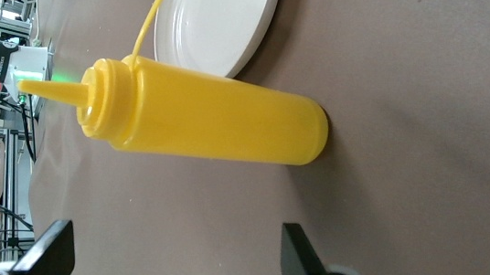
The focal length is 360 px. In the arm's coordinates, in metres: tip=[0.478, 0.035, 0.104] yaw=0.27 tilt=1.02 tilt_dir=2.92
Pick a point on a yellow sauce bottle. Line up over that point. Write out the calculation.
Yellow sauce bottle: at (142, 104)
Going straight down, the gripper lands at: (322, 222)
Offset right in the picture ≈ 0.012 m (as if seen from straight overhead; perspective puts the point's pixel left of the landing spot)
Offset up in the picture ≈ 0.054 m
Picture right, in the arm's axes = (cos(yaw), sin(yaw)) = (cos(0.27), sin(0.27)) = (0.964, 0.267)
Picture up, in the arm's axes = (-sin(yaw), cos(yaw)) = (-0.267, 0.964)
Move = offset right * picture right + offset up * picture up = 0.012 * (0.964, 0.267) + 0.054 * (-0.267, 0.964) = (-0.003, 0.055) m
Target = tip + move = (0.478, 0.035) + (-0.003, 0.055) = (0.475, 0.090) m
Distance to move = sqrt((-0.003)^2 + 0.055^2) = 0.055 m
Lined up before the move (within 0.02 m)? 0.055 >= 0.02, so no
